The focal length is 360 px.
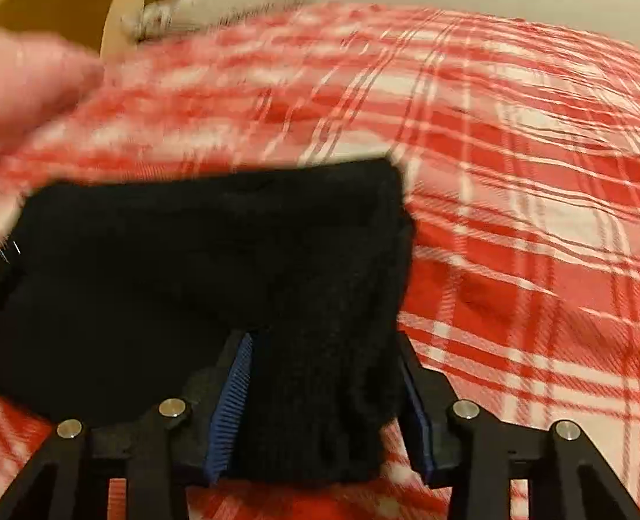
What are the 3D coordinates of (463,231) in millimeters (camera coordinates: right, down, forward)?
(84, -16, 199)

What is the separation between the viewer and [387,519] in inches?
4.08

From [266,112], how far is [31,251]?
0.831 feet

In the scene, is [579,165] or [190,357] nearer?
[190,357]

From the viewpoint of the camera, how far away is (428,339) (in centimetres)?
15.4

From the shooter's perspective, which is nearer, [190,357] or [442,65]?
[190,357]

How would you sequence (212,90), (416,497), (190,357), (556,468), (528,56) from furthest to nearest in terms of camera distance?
1. (528,56)
2. (212,90)
3. (190,357)
4. (416,497)
5. (556,468)

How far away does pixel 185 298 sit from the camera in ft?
0.494

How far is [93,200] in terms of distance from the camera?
0.600 ft

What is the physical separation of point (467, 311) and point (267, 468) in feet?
0.385

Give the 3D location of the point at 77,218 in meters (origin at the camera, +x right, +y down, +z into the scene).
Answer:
(-0.143, -0.023, 0.176)

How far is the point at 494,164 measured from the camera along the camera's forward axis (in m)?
0.249

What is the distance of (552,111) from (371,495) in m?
0.413

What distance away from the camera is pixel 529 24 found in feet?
2.604

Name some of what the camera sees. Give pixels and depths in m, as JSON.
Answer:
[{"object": "pants", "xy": [196, 264], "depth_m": 0.153}]

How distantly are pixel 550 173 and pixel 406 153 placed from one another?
4.81 inches

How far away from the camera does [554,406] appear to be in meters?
0.124

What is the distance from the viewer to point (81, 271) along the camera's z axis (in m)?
0.164
